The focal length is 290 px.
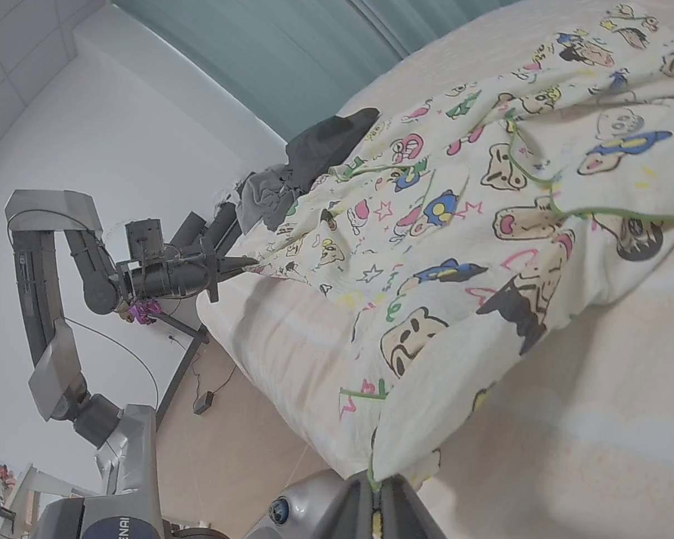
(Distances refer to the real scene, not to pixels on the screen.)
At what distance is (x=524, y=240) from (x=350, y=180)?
1.033 ft

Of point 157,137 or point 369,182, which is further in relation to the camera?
point 157,137

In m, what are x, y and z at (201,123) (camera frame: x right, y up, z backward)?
(-1.269, 1.393, -2.521)

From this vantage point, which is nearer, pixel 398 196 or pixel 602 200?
pixel 602 200

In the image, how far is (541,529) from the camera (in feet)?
0.211

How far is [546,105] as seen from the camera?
0.194m

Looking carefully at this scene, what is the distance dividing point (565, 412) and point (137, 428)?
56.5 centimetres

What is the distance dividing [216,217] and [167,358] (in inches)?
54.96

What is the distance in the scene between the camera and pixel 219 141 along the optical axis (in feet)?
8.561

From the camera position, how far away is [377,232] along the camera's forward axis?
305 mm

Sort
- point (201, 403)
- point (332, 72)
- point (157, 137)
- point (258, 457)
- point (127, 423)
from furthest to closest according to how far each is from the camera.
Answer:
point (157, 137) → point (332, 72) → point (201, 403) → point (258, 457) → point (127, 423)

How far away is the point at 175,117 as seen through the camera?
95.47 inches

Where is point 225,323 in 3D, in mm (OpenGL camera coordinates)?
(-236, -107, -585)

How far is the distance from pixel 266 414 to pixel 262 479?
0.290 metres

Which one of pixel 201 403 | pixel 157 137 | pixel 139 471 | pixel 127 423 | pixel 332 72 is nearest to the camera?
pixel 139 471

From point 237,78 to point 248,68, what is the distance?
213 millimetres

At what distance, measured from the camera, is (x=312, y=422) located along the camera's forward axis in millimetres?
214

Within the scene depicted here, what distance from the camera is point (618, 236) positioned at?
0.320ft

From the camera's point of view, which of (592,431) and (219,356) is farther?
(219,356)

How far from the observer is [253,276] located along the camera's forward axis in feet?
2.025

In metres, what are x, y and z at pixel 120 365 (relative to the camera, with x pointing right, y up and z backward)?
(-2.062, -0.802, -2.276)

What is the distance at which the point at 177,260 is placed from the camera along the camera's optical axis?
0.442 meters
